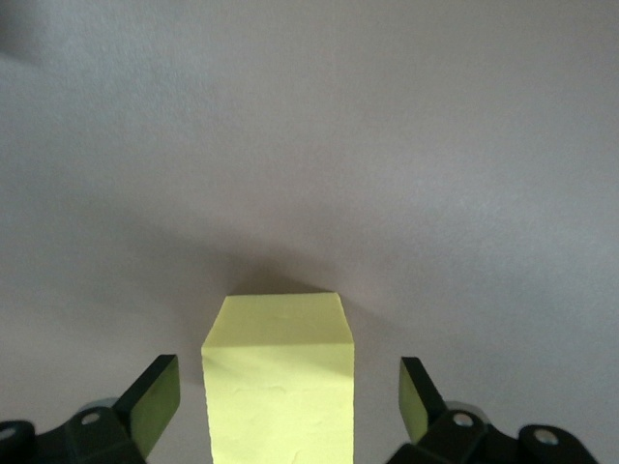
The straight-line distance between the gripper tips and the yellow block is 1.9 centimetres.
